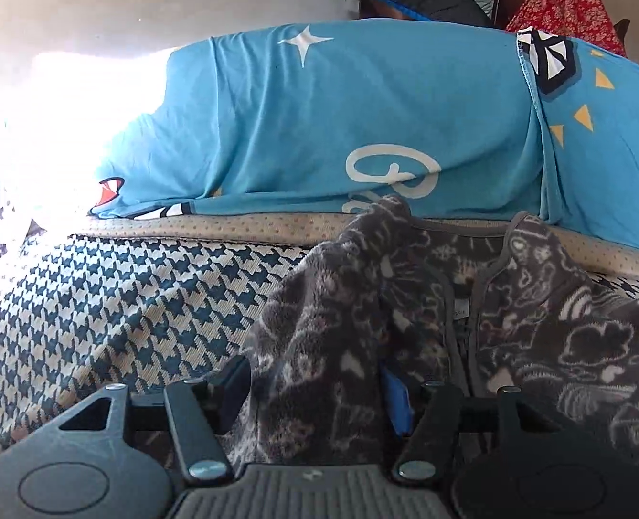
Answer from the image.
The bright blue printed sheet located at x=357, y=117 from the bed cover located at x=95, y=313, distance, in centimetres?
25.9 cm
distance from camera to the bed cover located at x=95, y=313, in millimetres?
238 mm
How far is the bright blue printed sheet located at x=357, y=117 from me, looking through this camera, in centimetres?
26.6 cm
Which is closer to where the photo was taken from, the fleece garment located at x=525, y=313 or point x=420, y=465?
point x=420, y=465
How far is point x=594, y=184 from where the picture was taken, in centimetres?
22.2 cm
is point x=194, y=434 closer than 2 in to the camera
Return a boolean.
false
